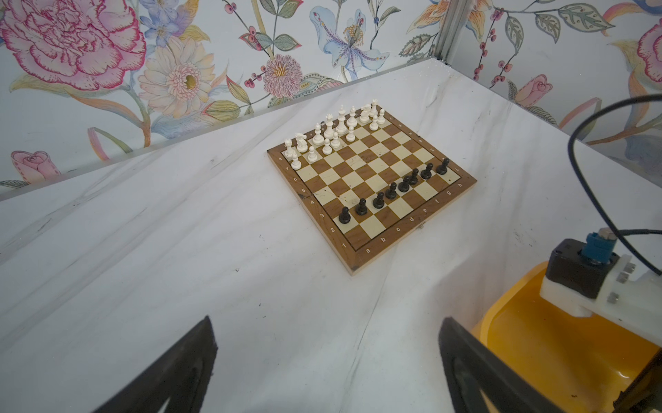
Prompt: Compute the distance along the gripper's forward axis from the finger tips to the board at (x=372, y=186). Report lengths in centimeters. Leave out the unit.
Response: 25.7

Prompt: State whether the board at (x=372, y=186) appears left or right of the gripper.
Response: right

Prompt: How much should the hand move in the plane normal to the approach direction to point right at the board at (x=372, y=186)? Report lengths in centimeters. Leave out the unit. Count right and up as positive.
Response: 7.1, -4.9

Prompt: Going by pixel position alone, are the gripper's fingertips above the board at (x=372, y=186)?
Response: no

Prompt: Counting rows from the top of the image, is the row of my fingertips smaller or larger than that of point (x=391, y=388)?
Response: smaller

